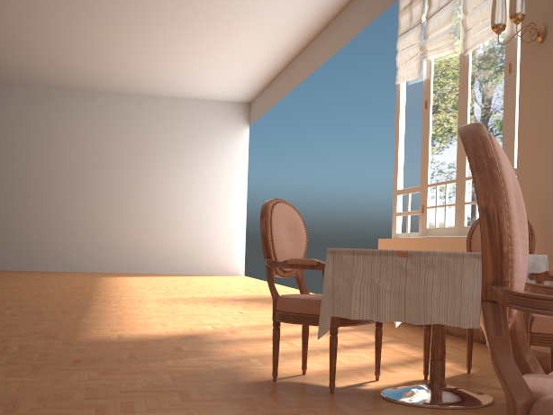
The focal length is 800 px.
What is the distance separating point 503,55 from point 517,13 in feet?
5.85

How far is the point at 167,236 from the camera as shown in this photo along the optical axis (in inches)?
713

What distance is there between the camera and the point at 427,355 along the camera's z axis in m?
4.14

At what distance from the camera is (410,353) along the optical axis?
5.22 m

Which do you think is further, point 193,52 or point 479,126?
point 193,52

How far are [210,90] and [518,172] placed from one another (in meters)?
13.1

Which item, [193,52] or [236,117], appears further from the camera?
[236,117]

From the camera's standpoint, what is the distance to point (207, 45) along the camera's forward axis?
13.5 meters

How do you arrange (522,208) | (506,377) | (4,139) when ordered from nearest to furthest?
(506,377), (522,208), (4,139)

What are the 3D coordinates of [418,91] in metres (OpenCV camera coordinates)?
(1.40, -1.14, 7.86)

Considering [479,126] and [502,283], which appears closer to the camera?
[502,283]

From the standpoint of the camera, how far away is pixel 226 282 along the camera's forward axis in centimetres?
1491

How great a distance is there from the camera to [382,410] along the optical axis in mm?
3326

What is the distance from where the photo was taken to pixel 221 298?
10.2m

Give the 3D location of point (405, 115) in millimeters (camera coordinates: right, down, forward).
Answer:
(1328, -942, 8184)

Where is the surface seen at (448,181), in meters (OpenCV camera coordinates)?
(1.52, -0.23, 7.00)

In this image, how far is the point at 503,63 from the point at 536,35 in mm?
1583

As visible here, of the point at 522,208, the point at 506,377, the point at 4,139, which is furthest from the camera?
the point at 4,139

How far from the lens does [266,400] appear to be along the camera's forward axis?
137 inches

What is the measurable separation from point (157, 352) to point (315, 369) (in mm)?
1097

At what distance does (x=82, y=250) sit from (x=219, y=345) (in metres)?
12.9

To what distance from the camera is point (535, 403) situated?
134 cm

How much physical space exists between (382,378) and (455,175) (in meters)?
3.15
